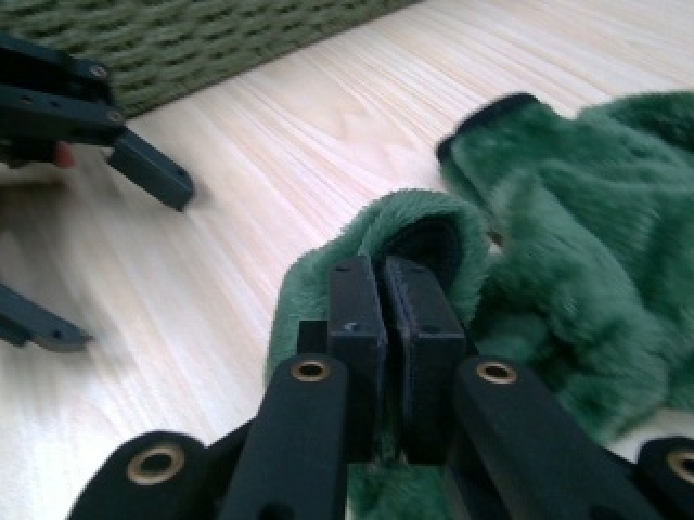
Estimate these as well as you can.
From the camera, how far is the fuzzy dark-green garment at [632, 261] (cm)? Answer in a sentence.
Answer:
The fuzzy dark-green garment at [632, 261] lies at roughly 15.5 cm from the camera.
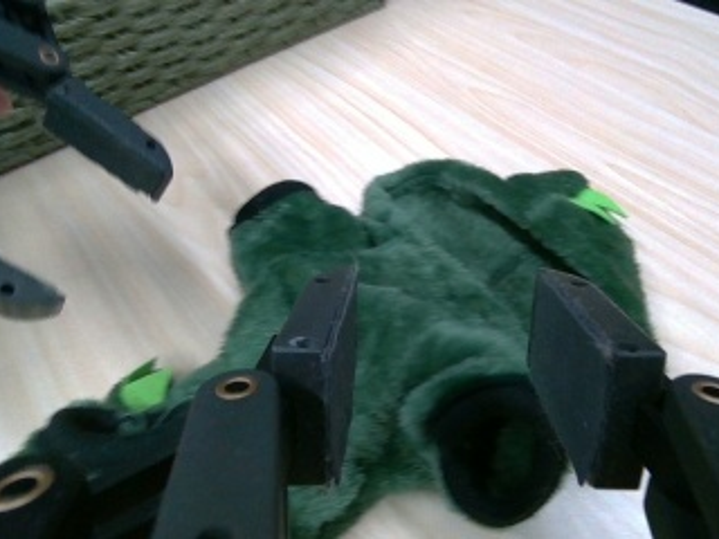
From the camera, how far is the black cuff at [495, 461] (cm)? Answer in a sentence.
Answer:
The black cuff at [495, 461] lies at roughly 13.9 cm from the camera.
